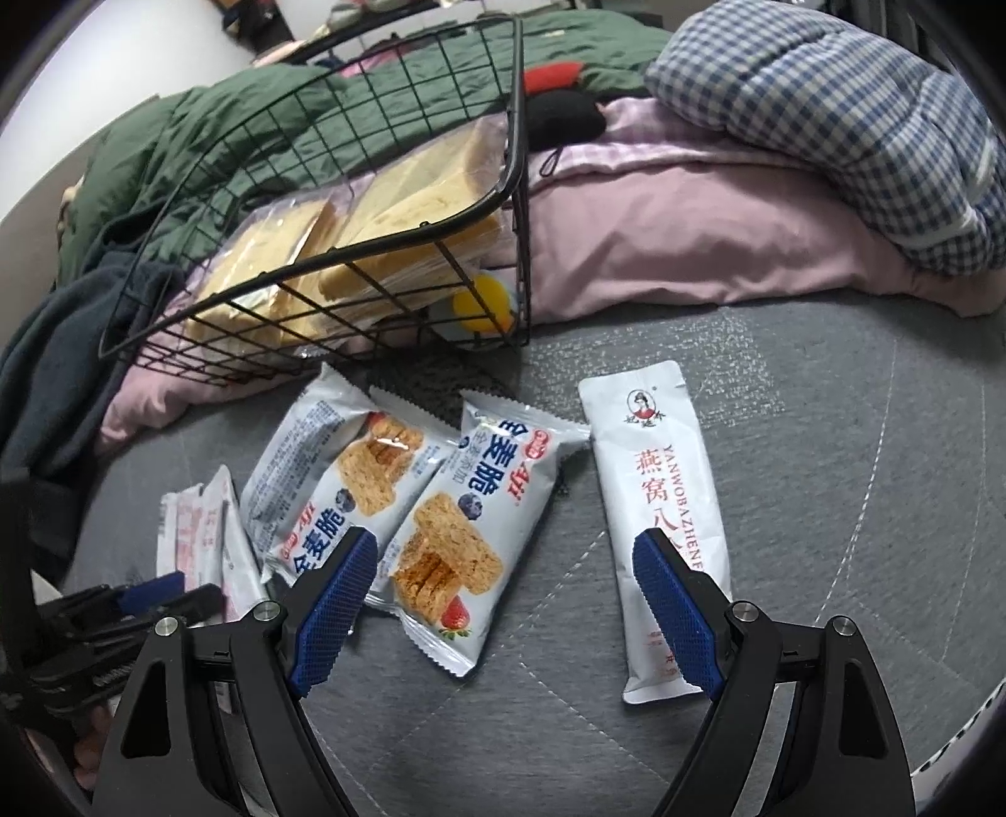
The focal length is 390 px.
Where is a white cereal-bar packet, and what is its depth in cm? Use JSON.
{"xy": [448, 563], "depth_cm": 15.2}
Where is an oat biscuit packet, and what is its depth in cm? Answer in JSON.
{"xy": [378, 475], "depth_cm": 18.3}
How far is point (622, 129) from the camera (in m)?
0.241
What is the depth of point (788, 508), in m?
0.148
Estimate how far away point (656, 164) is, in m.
0.222
